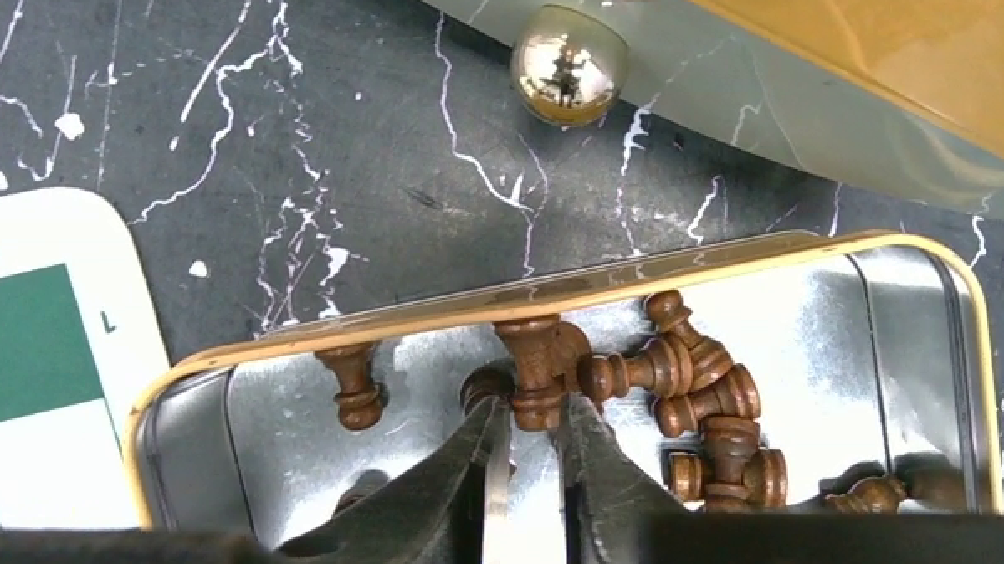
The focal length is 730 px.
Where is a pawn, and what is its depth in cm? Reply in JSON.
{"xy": [732, 395], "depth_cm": 19.0}
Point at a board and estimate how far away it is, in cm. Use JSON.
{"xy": [12, 353], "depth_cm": 19.1}
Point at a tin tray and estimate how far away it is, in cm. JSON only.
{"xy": [850, 315], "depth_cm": 20.5}
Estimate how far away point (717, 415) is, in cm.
19.1
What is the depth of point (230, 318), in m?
0.196
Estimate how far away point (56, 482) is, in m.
0.196
